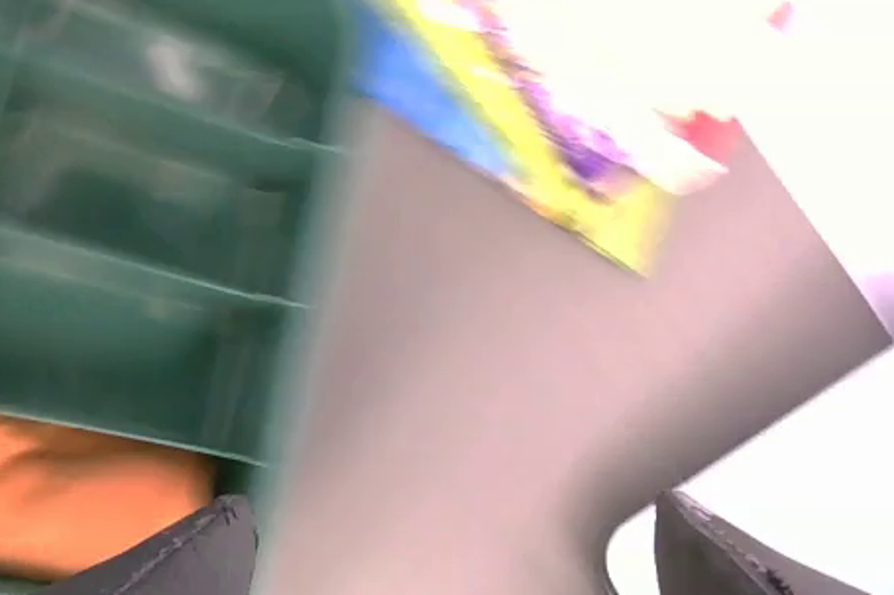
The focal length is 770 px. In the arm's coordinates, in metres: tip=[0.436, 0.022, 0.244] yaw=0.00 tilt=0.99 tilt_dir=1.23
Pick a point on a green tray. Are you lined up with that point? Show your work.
Green tray: pixel (71, 138)
Going straight down, the gripper lands at: (277, 480)
Gap right in the picture ≈ -0.070 m
Gap up in the picture ≈ 0.143 m
Picture right, in the arm's axes = (cos(yaw), sin(yaw)) = (cos(0.00), sin(0.00)) = (1.000, 0.000)
Picture up, in the arm's axes = (-sin(yaw), cos(yaw)) = (0.000, 1.000)
Move = gap right * picture right + gap up * picture up = -0.070 * (1.000, 0.000) + 0.143 * (0.000, 1.000) = (-0.070, 0.143) m
Target = tip + move = (0.436, 0.022) + (-0.070, 0.143) = (0.366, 0.165) m
Distance to move = sqrt((-0.070)^2 + 0.143^2) = 0.159 m
Lined up (within 0.02 m)? 0.159 >= 0.02, so no
